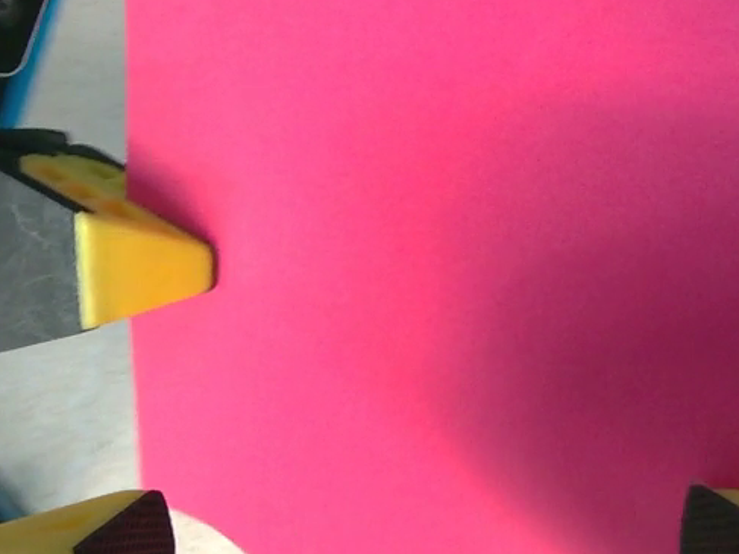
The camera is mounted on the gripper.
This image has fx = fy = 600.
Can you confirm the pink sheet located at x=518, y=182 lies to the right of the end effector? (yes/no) yes
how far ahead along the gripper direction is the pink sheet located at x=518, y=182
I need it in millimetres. I'd say 62 mm.
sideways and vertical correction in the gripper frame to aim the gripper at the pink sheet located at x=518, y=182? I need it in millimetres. Move the gripper 21 mm right and 37 mm up.
